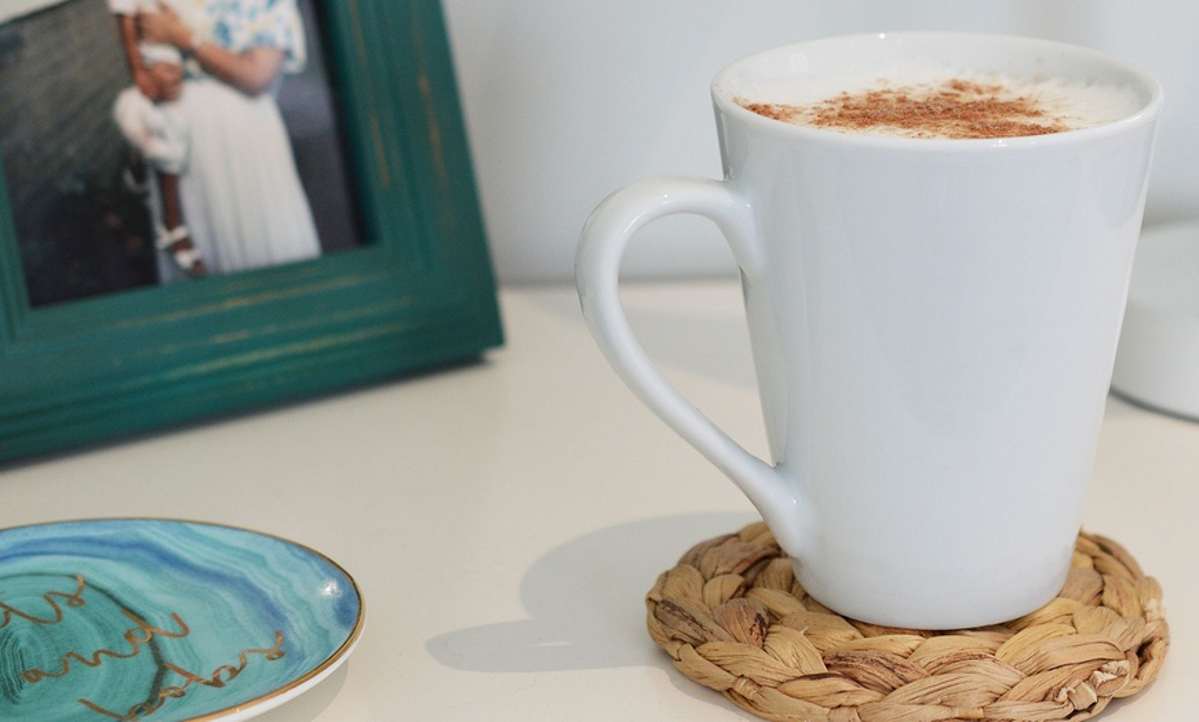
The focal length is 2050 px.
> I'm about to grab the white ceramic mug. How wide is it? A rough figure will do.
0.10m.
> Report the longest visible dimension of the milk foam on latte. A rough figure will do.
0.08m.
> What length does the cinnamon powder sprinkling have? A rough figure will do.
0.07m.
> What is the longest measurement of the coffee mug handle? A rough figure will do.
0.08m.
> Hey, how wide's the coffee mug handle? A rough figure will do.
0.03m.
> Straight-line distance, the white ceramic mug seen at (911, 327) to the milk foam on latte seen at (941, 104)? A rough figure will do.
0.06m.
